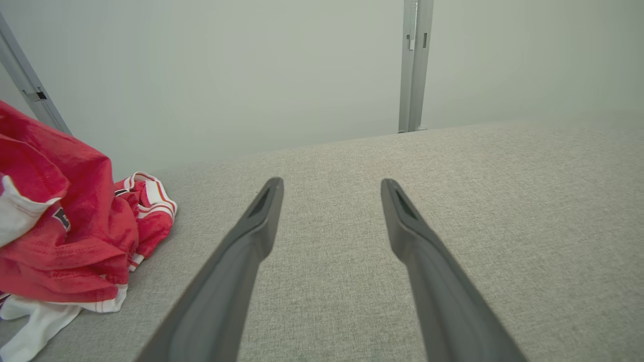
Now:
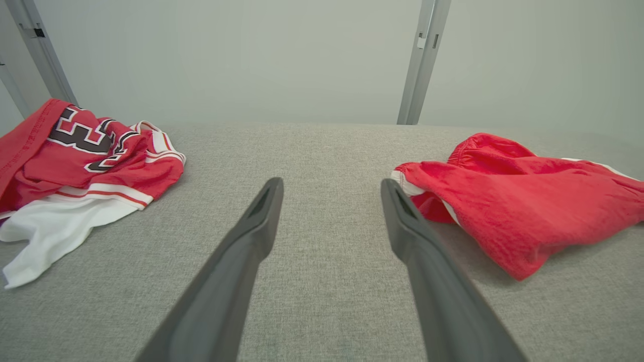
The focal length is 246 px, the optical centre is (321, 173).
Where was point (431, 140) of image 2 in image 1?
[432, 147]
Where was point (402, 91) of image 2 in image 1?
[398, 96]
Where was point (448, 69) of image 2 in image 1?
[443, 66]
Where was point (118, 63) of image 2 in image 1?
[118, 113]
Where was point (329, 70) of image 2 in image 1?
[321, 87]
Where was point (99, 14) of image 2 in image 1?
[93, 70]
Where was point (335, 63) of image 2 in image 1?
[325, 79]
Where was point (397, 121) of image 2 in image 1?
[398, 131]
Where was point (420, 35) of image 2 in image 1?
[408, 37]
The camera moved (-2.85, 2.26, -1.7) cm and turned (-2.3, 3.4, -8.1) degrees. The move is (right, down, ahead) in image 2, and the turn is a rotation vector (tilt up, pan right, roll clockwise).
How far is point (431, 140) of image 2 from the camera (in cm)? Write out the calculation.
Same point in image 1: (432, 147)
Lens distortion: small
Without the rotation = (432, 147) rotated by (2.3, -3.4, 8.1) degrees = (418, 152)
Shift in x = 418 − 431 = -13 px
Pixels from centre = 418 − 321 = 97 px
Depth = (focal length × move right − pixels from centre × move ahead) / shift = (246 × (-2.85) − 97 × (-1.7)) / (-13) = (-701.1 − (-164.9)) / (-13) = -536.2 / (-13) = 41.2 cm
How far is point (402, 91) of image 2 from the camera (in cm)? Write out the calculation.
Same point in image 1: (398, 96)
Lens distortion: small
Without the rotation = (398, 96) rotated by (2.3, -3.4, 8.1) degrees = (394, 97)
Shift in x = 394 − 402 = -8 px, too small to triangulate
Depth ≈ 72.1 cm
